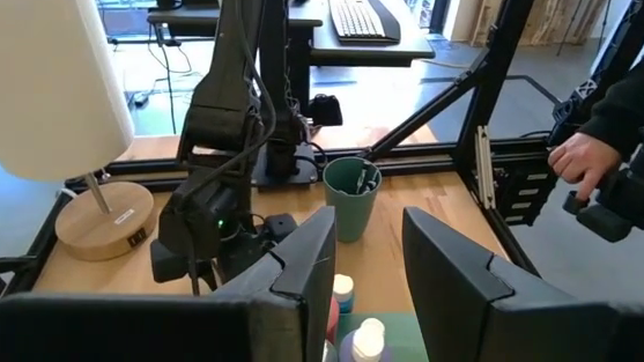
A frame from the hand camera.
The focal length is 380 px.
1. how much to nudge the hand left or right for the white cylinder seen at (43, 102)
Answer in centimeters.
Looks like 31.9 cm left.
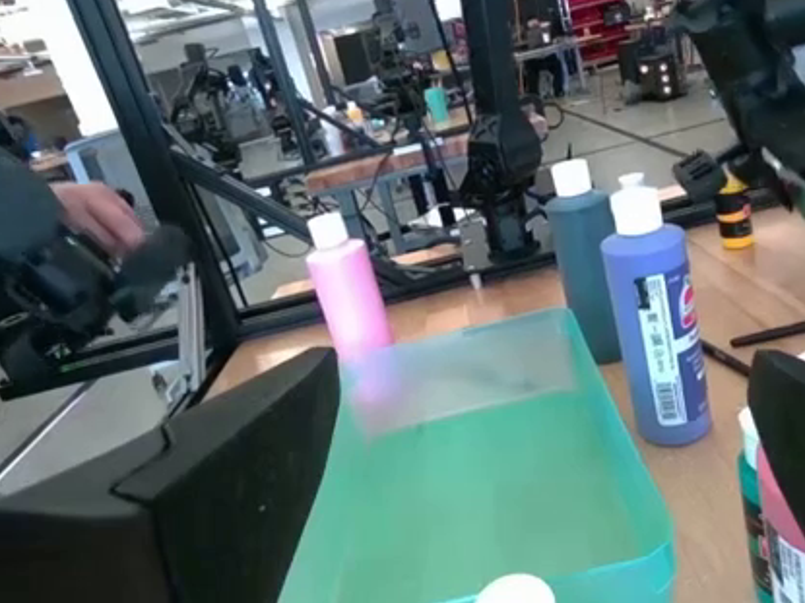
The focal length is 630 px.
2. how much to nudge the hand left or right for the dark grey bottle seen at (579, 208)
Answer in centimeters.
Looks like 5.4 cm right.
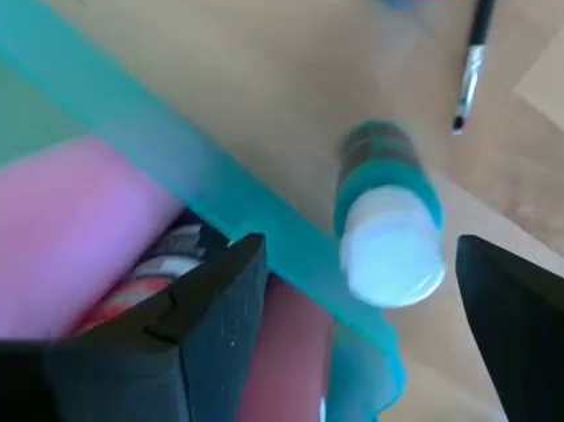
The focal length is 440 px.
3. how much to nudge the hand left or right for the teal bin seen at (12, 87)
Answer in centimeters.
Looks like 15.8 cm left.
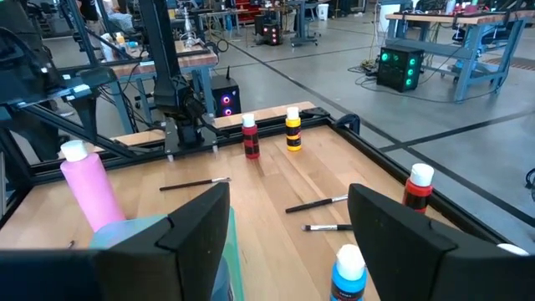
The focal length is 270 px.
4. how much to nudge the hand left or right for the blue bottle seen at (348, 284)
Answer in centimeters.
Looks like 6.9 cm right.
